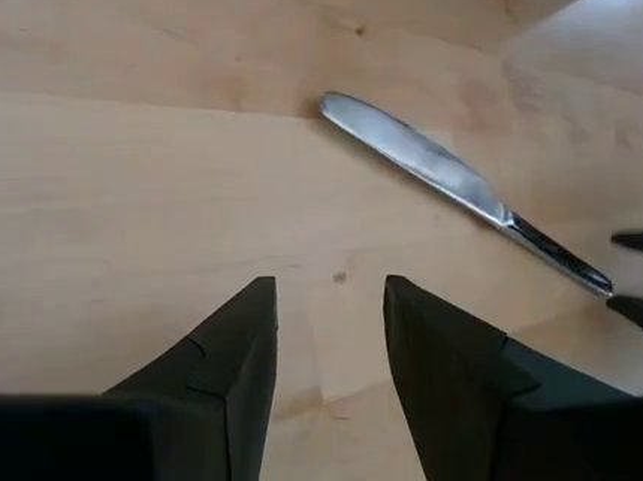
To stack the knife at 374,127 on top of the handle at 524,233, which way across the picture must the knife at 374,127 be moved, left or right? Right.
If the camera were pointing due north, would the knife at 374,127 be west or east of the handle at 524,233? West.
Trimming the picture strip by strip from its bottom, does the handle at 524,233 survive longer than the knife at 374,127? No.
